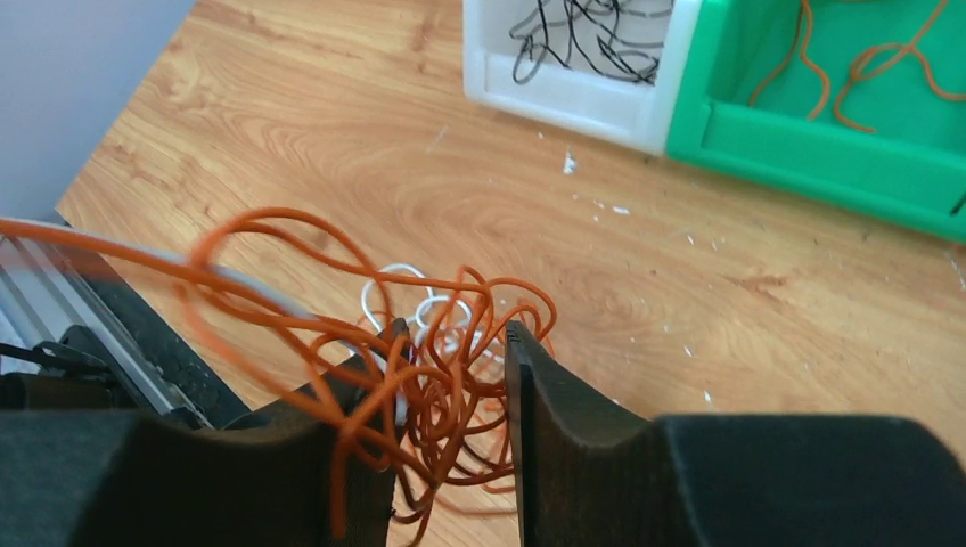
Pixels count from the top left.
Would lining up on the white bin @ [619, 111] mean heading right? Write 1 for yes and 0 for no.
1
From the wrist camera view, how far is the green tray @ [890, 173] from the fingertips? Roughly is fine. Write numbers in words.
Seventeen centimetres.
